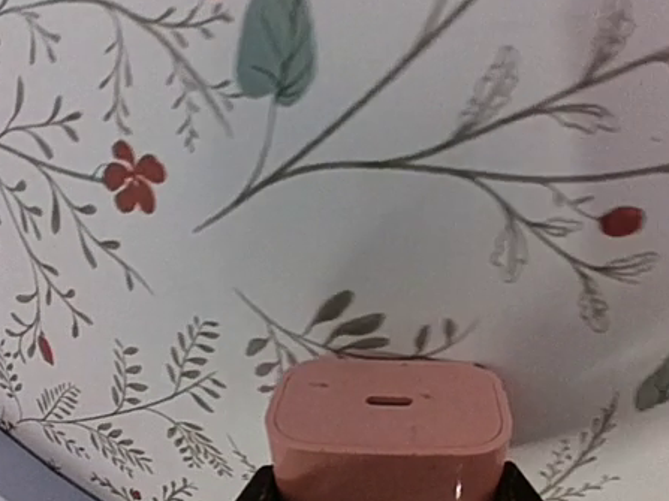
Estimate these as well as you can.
distance camera to the pink plug @ (x=388, y=482):
82mm
lens-to-pixel (x=15, y=265) distance:
142mm
pixel (x=582, y=32) range from camera:
70mm
extra camera distance pixel (x=12, y=313) compared to pixel (x=511, y=78):
74mm
nearest to cam (pixel (x=526, y=9)|pixel (x=330, y=263)):
pixel (x=526, y=9)
distance camera to pixel (x=659, y=231):
76mm
